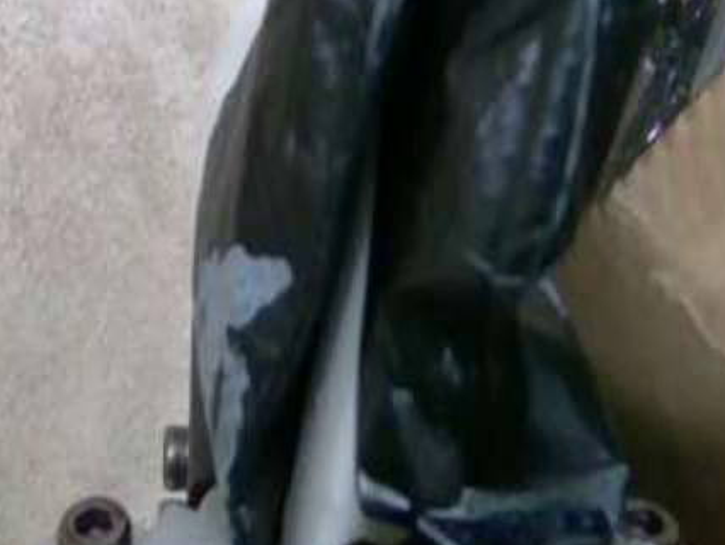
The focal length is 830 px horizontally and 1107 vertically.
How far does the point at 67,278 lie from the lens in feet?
1.540

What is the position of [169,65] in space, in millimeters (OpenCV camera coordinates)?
(-135, -108, 567)

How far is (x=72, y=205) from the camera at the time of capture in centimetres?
48.0

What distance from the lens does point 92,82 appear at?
0.506 meters

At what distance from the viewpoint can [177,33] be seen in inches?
22.72

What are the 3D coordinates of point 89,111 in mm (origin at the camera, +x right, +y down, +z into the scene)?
(-170, -75, 500)

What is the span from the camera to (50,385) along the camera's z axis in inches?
17.74

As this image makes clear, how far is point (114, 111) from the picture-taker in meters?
0.517

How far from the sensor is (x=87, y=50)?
0.505 metres

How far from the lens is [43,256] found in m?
0.458

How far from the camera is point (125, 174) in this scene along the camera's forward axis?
1.701 feet
